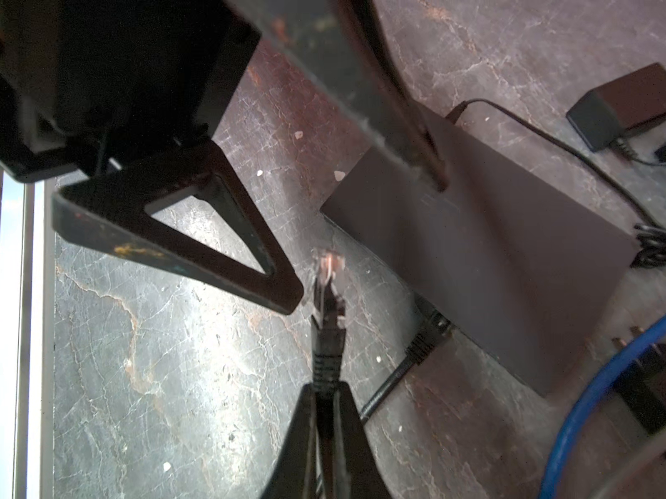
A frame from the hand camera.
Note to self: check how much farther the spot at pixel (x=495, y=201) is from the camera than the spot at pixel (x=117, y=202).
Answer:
9.8 cm
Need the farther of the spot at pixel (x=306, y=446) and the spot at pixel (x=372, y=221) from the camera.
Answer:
the spot at pixel (x=372, y=221)
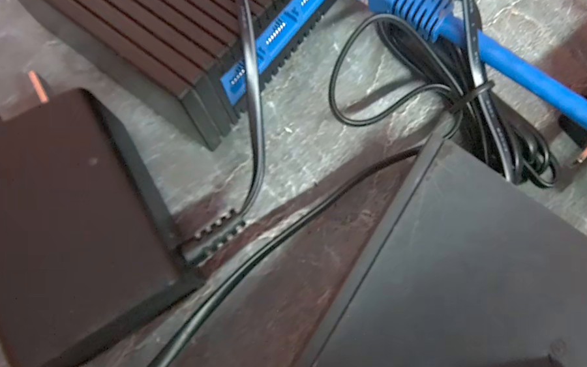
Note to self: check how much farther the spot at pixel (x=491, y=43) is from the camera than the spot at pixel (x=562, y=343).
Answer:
2.4 cm
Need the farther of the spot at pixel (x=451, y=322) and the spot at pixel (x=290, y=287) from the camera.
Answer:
the spot at pixel (x=290, y=287)
